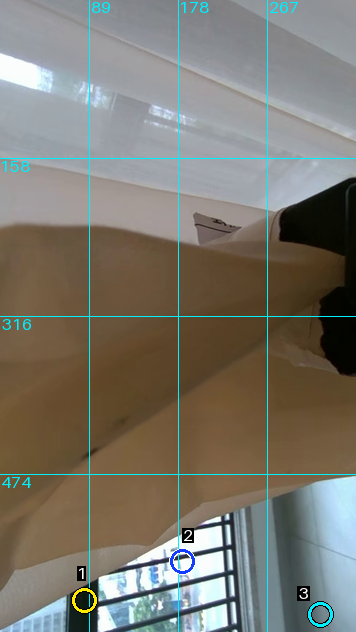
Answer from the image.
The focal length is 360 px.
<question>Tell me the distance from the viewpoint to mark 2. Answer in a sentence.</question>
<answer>The camera is separated from mark 2 by 1.79 m.</answer>
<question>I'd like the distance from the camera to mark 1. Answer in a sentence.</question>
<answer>From the lens, mark 1 is about 1.57 m away.</answer>
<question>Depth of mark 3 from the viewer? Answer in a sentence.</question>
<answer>From the lens, mark 3 is about 1.67 m away.</answer>
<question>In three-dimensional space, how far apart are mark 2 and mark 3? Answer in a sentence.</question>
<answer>The actual distance between mark 2 and mark 3 is close to 0.70 m.</answer>
